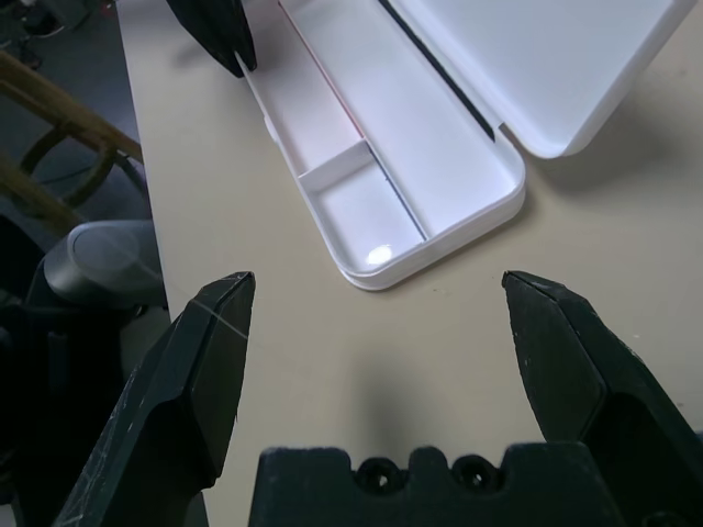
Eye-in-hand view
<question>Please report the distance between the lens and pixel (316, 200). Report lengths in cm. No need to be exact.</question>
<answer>21</answer>
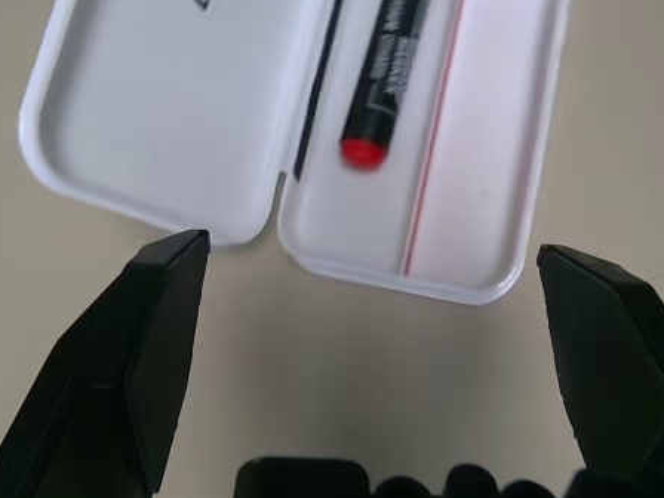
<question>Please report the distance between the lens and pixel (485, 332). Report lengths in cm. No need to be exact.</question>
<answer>20</answer>
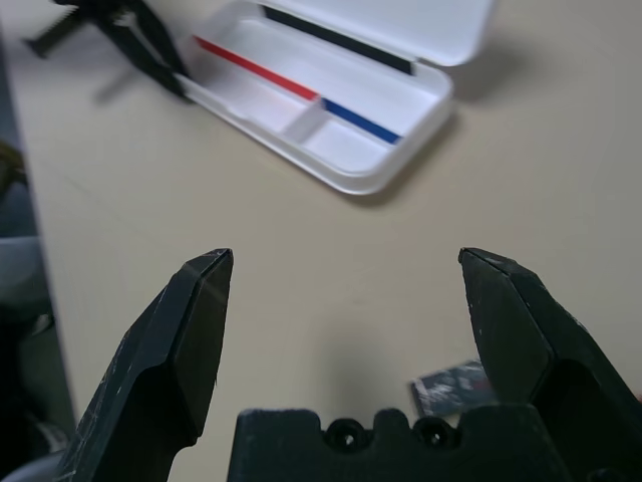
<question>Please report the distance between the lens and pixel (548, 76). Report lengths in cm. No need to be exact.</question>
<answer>24</answer>
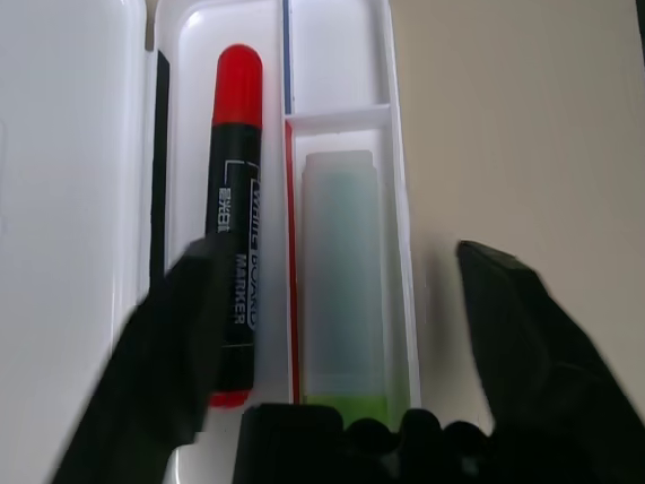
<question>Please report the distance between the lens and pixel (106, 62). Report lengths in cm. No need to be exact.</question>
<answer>15</answer>
